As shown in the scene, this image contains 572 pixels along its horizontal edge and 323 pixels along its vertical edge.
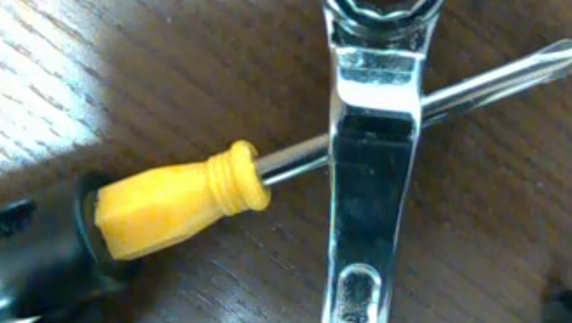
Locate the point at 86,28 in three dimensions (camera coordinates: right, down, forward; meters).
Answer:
(-0.031, -0.021, 0.090)

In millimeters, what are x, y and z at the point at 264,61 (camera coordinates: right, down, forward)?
(-3, -16, 89)

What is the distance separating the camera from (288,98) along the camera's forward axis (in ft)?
0.30

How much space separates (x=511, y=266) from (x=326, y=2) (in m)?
0.06

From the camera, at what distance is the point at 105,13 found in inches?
3.53

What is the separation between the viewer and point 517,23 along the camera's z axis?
0.08 meters

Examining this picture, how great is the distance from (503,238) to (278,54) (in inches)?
1.93

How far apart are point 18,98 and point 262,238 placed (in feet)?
0.15

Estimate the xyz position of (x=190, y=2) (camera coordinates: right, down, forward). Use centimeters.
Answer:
(-1.5, -2.5, 8.8)

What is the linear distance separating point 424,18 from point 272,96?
0.089 ft

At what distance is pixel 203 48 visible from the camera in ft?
0.29

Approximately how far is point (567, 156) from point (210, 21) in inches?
2.43

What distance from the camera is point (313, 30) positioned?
0.09m

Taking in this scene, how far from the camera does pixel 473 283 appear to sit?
9.9 cm

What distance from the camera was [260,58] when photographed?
89 mm

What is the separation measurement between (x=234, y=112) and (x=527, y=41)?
4.8cm

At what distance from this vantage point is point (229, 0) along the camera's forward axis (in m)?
0.09

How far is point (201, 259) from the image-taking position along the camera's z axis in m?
0.10
